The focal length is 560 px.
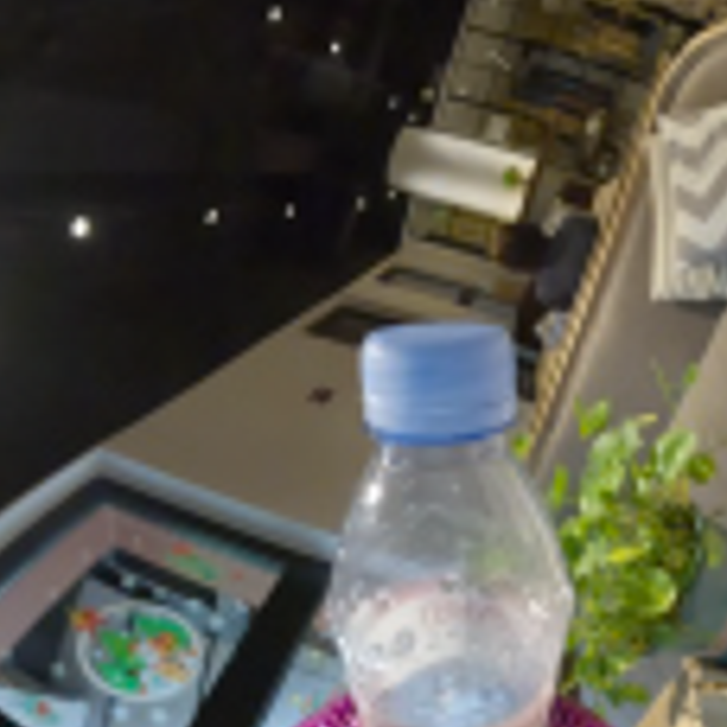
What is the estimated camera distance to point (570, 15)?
15.980ft

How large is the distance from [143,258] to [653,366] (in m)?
2.617

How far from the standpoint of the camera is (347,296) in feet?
16.494

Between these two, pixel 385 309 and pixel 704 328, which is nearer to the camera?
pixel 704 328

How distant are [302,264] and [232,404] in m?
2.402

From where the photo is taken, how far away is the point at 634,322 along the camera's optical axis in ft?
4.237

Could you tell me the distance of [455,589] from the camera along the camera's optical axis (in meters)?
0.079

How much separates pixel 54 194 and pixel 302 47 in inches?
88.72

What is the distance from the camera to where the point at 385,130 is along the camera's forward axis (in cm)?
509.8

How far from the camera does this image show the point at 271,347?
3536 millimetres

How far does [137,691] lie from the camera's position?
118.9cm

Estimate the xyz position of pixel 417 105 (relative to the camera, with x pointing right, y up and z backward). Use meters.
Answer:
(0.456, 2.777, -5.457)

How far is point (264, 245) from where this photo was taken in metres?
4.140

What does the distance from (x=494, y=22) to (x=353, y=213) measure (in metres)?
2.785

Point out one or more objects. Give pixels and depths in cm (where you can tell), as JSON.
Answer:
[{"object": "light table", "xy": [188, 455], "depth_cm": 217.9}, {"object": "water bottle", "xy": [449, 615]}, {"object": "small green plant", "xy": [640, 532], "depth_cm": 38.3}]

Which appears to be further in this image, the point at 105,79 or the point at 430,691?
the point at 105,79

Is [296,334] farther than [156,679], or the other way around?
[296,334]

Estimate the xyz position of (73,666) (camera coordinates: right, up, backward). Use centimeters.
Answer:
(-84.1, -75.8, -120.6)
